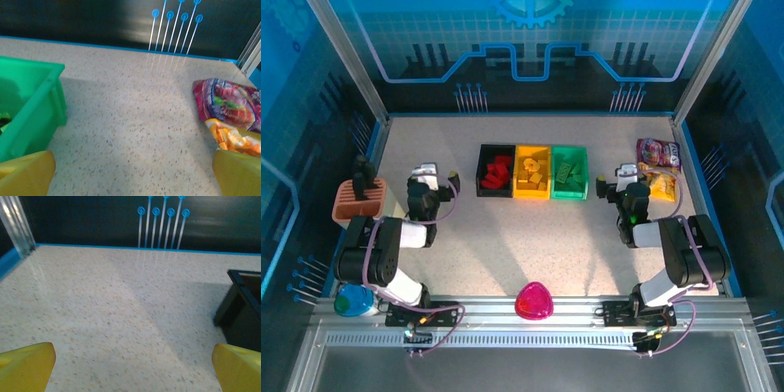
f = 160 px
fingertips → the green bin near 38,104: 4 inches.
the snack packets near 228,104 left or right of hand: Right.
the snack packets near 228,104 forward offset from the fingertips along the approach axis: 6 inches.
